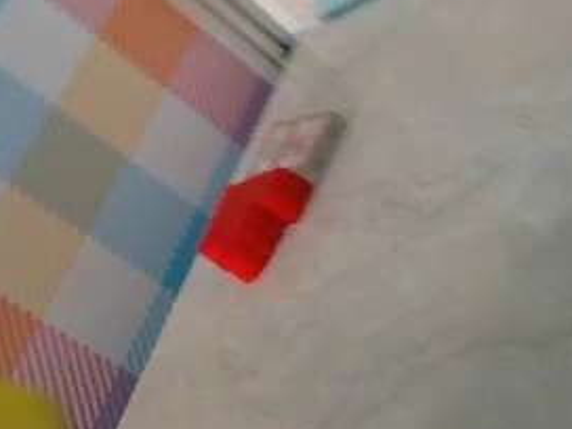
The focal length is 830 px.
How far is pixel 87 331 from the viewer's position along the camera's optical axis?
73.3 centimetres

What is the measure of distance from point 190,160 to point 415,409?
0.46 meters

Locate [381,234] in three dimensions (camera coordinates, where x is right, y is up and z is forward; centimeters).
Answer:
(6.0, -1.2, 53.4)

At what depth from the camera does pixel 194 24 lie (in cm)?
85.3

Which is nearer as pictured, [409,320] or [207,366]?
[409,320]

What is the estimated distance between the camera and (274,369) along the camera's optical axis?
53.8 centimetres

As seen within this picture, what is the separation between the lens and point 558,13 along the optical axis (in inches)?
20.59

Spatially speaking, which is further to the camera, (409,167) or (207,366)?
(207,366)

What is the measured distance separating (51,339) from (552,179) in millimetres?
452

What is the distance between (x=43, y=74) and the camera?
0.74 m

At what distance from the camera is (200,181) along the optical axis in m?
0.83

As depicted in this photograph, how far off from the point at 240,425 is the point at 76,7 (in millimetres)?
447

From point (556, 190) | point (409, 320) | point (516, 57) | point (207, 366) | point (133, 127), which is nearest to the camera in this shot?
point (556, 190)

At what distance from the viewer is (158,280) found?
0.79 m

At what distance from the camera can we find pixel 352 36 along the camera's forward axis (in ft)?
2.42

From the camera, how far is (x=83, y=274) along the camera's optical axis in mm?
738

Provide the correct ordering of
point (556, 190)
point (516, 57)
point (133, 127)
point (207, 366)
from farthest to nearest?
point (133, 127)
point (207, 366)
point (516, 57)
point (556, 190)

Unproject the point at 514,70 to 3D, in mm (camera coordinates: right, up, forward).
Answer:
(142, 91, 524)

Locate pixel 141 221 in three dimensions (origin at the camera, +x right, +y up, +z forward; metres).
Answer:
(-0.138, -0.007, 0.783)

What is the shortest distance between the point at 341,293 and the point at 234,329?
0.354 feet

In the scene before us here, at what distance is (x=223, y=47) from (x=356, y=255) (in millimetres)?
404

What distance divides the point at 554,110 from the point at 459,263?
0.10 metres
